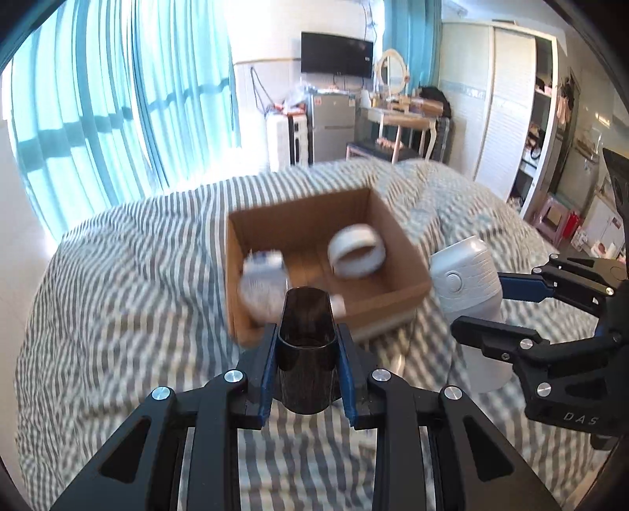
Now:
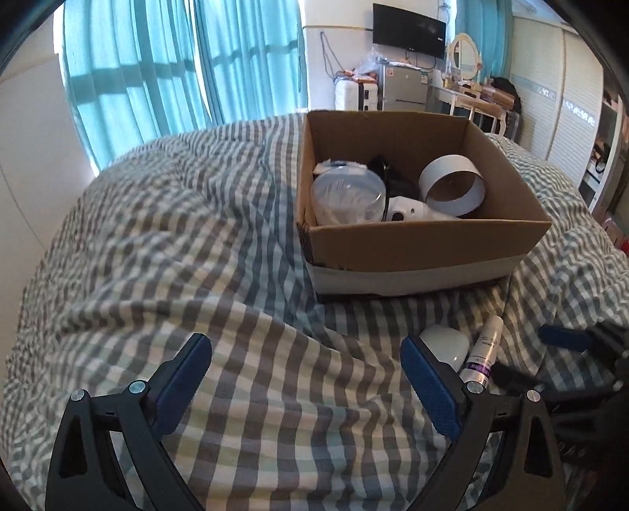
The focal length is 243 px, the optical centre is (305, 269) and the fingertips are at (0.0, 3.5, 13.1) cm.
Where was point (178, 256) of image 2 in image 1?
[155, 353]
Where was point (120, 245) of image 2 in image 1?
[109, 346]
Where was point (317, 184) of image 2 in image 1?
[242, 282]
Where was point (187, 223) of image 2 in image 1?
[154, 323]
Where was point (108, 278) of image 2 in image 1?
[109, 374]
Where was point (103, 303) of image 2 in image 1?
[116, 396]
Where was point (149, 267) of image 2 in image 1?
[139, 366]
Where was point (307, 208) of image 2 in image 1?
[235, 306]
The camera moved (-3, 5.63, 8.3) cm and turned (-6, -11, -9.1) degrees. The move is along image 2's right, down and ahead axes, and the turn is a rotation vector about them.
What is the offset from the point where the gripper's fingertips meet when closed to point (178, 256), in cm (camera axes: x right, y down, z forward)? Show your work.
In image 1: (155, 353)
Lens distortion: too large to triangulate
Depth by eye ≈ 18.5 cm
Right of the camera ≈ -10.7 cm
Down from the camera ≈ -1.0 cm
Offset = (right, down, depth) − fingertips = (-10.7, -1.0, 18.5) − (0.0, 3.5, 13.1) = (-10.7, -4.5, 5.4) cm
If I closed now, would that point be between the fingertips? no
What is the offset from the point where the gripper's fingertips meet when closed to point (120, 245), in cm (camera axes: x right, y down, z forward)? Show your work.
In image 1: (109, 346)
Lens distortion: too large to triangulate
Depth by eye ≈ 17.4 cm
Right of the camera ≈ -16.9 cm
Down from the camera ≈ -2.2 cm
Offset = (right, down, depth) − fingertips = (-16.9, -2.2, 17.4) − (0.0, 3.5, 13.1) = (-16.9, -5.7, 4.3) cm
If I closed now, would that point be between the fingertips? no
